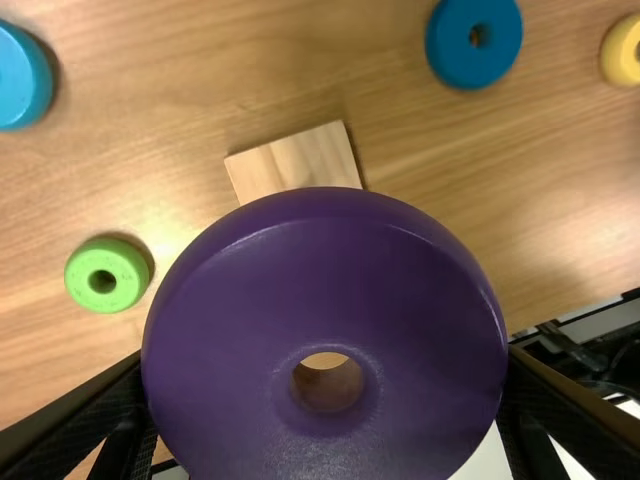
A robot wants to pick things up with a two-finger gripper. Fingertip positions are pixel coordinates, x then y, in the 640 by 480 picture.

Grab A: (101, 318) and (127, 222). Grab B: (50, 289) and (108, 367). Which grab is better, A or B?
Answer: A

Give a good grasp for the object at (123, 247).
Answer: [[65, 237], [155, 302]]

